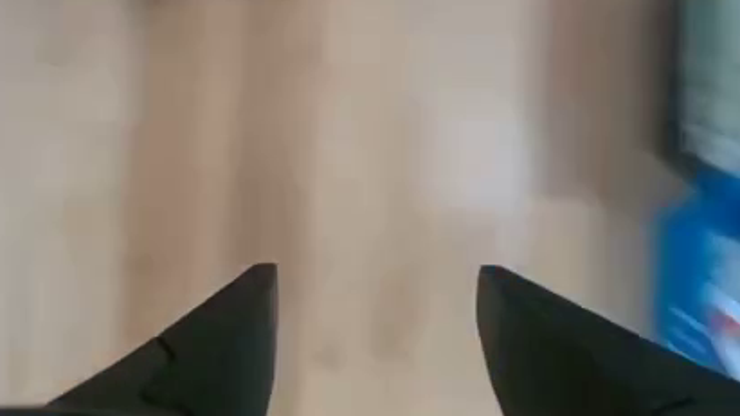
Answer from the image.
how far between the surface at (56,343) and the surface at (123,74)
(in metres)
0.124

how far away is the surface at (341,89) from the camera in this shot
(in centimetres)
25.0

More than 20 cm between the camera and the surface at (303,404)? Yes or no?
yes

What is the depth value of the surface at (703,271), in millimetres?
244

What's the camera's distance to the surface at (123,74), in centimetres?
24.9

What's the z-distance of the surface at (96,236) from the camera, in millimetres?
252

